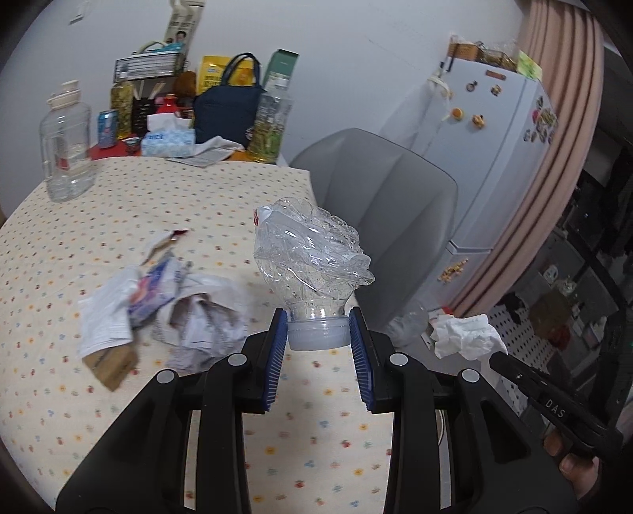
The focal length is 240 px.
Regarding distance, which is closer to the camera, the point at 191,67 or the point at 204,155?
the point at 204,155

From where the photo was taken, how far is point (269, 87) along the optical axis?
2.452 ft

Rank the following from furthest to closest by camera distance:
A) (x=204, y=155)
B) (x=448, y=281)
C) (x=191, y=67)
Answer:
1. (x=448, y=281)
2. (x=191, y=67)
3. (x=204, y=155)

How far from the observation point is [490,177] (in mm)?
751

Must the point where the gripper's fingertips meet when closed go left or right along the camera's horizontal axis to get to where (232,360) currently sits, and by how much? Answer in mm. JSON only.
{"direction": "left", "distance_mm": 28}

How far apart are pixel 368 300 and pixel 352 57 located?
975 mm

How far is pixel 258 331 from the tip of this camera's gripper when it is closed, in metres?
0.13

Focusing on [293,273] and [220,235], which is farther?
[220,235]

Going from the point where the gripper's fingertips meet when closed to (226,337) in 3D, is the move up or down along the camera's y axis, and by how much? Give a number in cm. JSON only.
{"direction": "down", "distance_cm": 3.1}

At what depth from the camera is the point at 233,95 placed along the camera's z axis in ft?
1.74

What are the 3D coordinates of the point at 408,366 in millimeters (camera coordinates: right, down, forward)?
(30, 37, 70)

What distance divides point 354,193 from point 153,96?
2.458ft

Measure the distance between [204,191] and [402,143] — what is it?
1043mm

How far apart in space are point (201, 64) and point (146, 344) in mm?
821

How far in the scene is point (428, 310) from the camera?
50.40 inches

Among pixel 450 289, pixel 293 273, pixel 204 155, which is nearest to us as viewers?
pixel 293 273

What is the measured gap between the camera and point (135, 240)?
26.5cm

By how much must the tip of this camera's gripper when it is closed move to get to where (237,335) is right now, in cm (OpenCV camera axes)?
(-6.1, 3.0, 4.6)

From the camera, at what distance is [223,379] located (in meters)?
0.06

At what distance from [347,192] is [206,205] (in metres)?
0.40

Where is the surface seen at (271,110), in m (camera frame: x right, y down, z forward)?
(-0.110, -0.348, 0.516)

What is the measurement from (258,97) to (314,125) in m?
0.47

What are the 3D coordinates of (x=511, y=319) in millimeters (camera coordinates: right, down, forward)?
(1812, 616, 1661)

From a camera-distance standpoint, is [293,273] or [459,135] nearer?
[293,273]

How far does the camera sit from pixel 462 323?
19.3 centimetres

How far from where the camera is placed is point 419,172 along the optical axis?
1.815 feet

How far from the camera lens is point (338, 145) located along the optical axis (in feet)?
2.10
